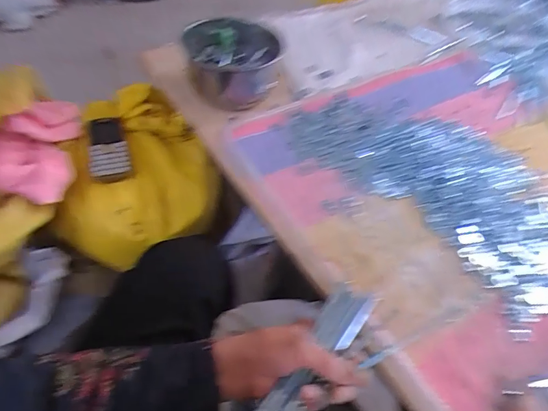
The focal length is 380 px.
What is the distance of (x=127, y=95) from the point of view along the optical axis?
653mm

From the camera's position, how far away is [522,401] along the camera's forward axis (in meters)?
0.327

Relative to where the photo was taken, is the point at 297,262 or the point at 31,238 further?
the point at 31,238

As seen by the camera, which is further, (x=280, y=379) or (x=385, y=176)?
(x=385, y=176)

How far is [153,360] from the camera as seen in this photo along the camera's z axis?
36.6 centimetres

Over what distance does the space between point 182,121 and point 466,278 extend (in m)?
0.498

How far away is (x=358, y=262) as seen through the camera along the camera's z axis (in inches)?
18.39

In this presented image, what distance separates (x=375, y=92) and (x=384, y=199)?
0.271 metres

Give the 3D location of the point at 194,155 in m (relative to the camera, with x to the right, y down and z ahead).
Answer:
(-0.137, -0.087, 0.649)

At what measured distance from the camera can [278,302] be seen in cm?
55.2

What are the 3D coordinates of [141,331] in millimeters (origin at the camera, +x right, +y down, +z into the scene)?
(-161, 152, 455)

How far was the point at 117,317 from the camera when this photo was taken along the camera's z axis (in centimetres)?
45.9

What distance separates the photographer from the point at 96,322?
459mm

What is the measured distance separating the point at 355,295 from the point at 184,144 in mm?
413

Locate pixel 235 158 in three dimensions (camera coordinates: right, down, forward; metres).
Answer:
(-0.057, -0.069, 0.550)

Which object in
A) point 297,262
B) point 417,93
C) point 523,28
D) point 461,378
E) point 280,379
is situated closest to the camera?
point 280,379

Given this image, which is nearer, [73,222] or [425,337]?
[425,337]

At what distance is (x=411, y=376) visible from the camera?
15.44 inches

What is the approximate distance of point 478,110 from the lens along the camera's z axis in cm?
73.0

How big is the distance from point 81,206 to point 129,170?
88mm

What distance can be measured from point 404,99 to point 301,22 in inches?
12.65

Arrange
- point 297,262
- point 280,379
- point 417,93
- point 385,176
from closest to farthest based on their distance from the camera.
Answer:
1. point 280,379
2. point 297,262
3. point 385,176
4. point 417,93

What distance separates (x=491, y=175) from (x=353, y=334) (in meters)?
0.365
